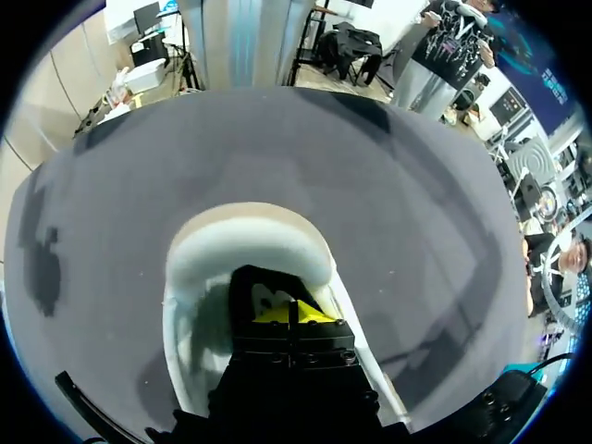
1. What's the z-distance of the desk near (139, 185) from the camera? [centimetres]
15.9 cm
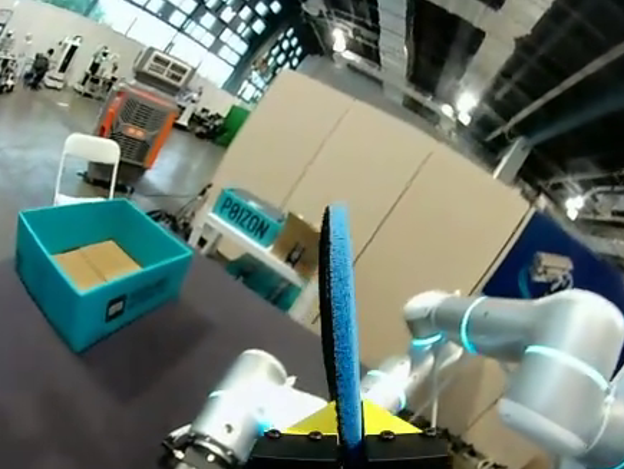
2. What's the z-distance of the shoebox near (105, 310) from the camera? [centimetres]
46.2 cm
